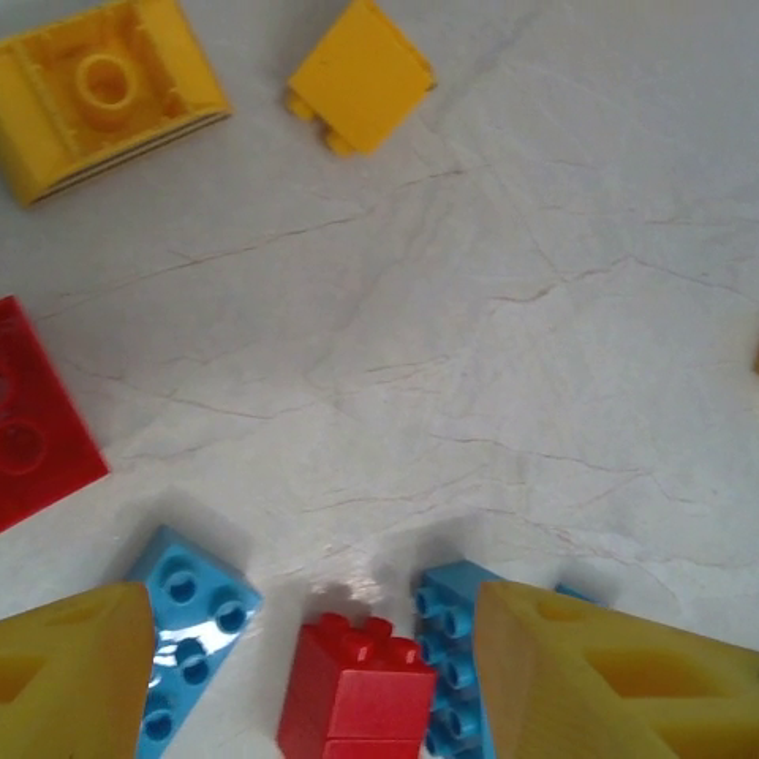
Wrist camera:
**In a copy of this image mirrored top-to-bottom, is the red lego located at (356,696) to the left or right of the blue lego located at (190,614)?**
Right

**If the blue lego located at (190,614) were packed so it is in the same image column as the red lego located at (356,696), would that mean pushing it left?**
No

